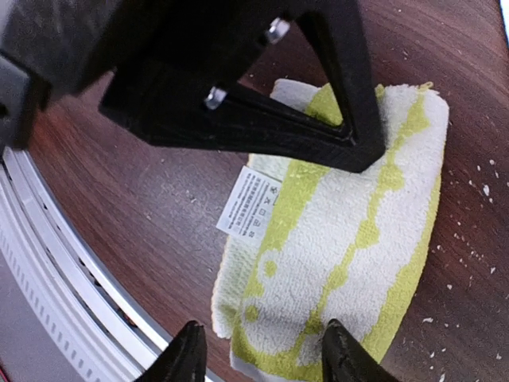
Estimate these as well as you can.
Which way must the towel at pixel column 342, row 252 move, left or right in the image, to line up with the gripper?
left

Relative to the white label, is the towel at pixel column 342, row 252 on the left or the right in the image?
right

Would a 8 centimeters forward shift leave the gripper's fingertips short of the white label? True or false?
false

